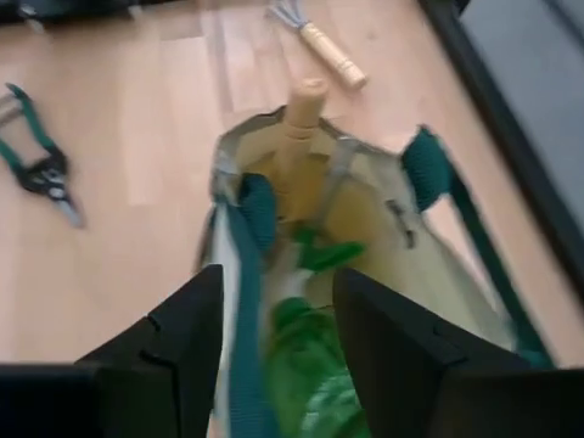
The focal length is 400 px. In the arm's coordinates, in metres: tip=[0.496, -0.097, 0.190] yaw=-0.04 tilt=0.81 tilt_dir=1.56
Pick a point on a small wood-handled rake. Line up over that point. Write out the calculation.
Small wood-handled rake: at (321, 43)
Spot straight below the gripper: (268, 361)
Error right in the picture ≈ 0.060 m
Error up in the picture ≈ 0.302 m
Picture right, in the arm's axes = (cos(yaw), sin(yaw)) = (cos(-0.04), sin(-0.04)) = (0.999, -0.040)
Picture up, in the arm's axes = (-sin(yaw), cos(yaw)) = (0.040, 0.999)
Move = error right × picture right + error up × picture up = 0.060 × (0.999, -0.040) + 0.302 × (0.040, 0.999) = (0.072, 0.299) m
New position = tip + move = (0.496, -0.097) + (0.072, 0.299) = (0.568, 0.202) m
Distance to move = √(0.072² + 0.299²) = 0.308 m
Lined up before moving (within 0.02 m)? 0.308 ≥ 0.02, so no
